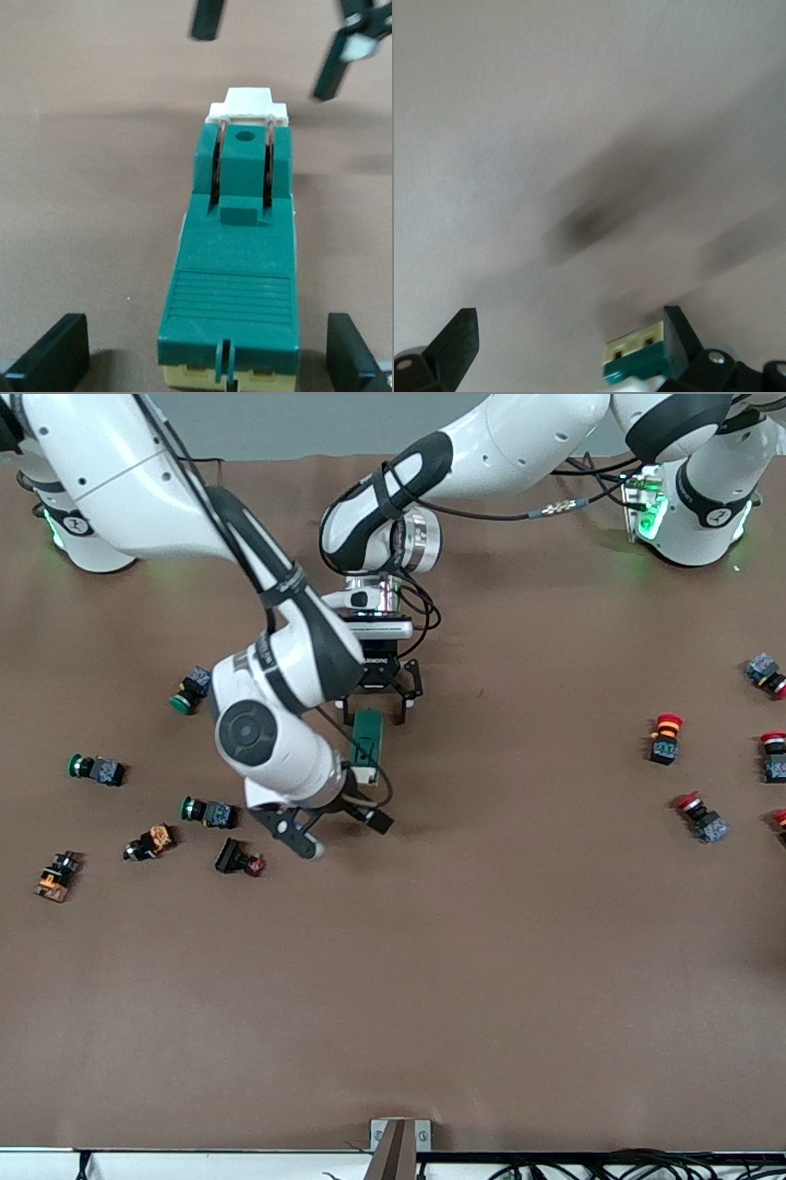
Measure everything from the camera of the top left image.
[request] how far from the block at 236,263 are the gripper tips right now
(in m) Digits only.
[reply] 0.043
